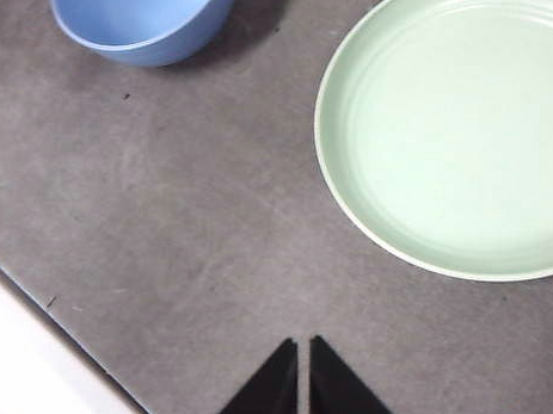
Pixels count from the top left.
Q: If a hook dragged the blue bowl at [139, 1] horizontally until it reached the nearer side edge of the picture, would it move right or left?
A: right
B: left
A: B
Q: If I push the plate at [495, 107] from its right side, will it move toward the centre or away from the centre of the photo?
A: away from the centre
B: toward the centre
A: B
